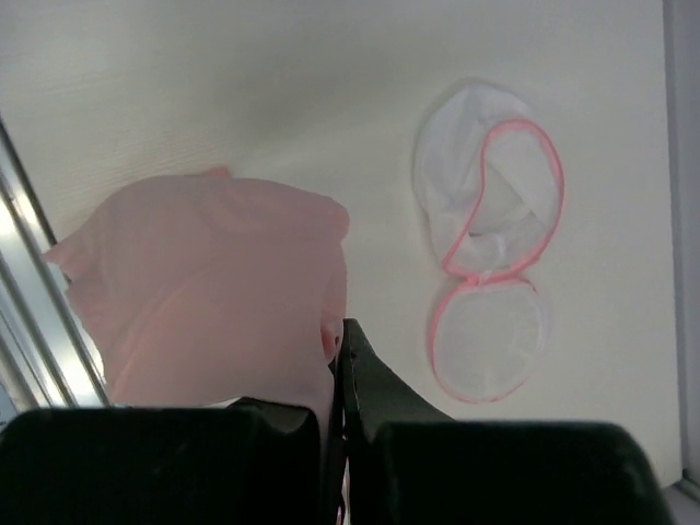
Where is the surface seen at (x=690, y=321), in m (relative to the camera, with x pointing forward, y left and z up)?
(0.606, -0.488, -0.078)

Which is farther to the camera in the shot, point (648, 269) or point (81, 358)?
point (648, 269)

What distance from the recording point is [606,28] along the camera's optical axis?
0.484 m

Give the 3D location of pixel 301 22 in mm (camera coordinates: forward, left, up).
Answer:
(400, 46, 230)

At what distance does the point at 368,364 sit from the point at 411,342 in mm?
415

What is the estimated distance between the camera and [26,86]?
35.8cm

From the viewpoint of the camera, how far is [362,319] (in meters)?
0.482

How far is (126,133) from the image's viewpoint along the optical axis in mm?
384

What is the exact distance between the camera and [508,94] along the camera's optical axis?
0.444 metres

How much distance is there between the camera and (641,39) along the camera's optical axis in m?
0.499

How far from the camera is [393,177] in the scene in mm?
455

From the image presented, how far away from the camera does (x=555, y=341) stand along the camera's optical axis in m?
0.561

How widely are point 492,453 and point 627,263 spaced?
642 millimetres

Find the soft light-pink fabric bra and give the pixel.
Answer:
[209,284]

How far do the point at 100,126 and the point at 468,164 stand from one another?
0.353m

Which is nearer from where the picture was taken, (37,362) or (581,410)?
(37,362)

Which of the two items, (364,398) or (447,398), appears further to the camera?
(447,398)

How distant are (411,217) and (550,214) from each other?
0.153 m
